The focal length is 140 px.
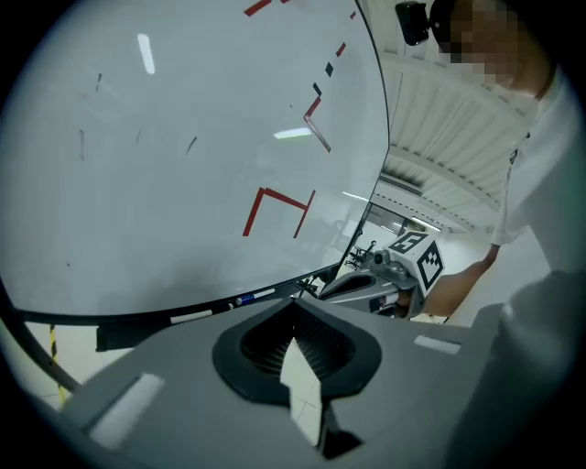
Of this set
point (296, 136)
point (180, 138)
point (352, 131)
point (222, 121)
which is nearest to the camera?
point (180, 138)

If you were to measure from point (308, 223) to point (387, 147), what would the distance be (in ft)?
2.827

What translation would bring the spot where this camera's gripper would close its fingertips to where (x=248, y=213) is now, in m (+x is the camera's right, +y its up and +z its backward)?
(-0.076, 0.082, -0.094)

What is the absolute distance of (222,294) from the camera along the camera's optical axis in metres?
0.227

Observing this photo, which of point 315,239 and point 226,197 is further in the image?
point 315,239

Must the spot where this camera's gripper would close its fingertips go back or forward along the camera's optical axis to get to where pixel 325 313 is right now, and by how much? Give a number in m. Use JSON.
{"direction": "back", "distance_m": 0.035}

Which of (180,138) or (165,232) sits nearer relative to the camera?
(180,138)

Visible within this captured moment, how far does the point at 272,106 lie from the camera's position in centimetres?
14.7

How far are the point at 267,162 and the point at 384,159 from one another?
916 millimetres

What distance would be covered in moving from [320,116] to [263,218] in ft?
0.737

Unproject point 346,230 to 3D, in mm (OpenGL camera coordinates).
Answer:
(264, 12, -661)

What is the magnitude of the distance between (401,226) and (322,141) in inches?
175.60

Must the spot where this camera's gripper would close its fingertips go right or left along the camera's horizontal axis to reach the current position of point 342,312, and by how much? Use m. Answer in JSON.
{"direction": "right", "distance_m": 0.022}

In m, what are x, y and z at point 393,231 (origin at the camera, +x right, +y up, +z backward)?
(2.908, 0.045, -3.524)

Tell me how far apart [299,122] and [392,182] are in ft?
12.398

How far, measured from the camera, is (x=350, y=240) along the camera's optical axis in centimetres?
82.9

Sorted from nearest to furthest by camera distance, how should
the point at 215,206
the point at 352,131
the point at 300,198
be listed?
the point at 215,206 → the point at 300,198 → the point at 352,131

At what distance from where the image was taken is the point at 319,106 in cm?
20.1

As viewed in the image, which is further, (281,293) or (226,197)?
(281,293)

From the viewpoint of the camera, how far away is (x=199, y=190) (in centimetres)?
13.6

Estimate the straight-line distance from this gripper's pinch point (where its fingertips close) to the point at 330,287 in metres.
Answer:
0.116

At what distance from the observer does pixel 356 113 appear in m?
0.294

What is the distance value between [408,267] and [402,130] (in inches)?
104.77

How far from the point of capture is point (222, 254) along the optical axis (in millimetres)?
197

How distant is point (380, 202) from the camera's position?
3.535 meters

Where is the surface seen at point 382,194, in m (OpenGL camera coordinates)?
(2.483, 1.071, -3.411)

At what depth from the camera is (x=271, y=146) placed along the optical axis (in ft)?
0.586
